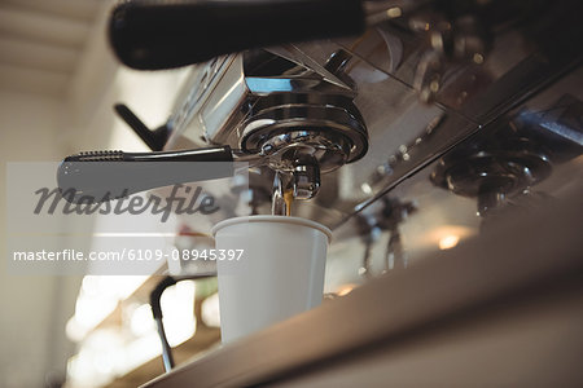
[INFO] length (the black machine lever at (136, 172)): 4.7 inches
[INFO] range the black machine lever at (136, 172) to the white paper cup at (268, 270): 4.4 inches
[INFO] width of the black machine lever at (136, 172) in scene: 1.0 inches
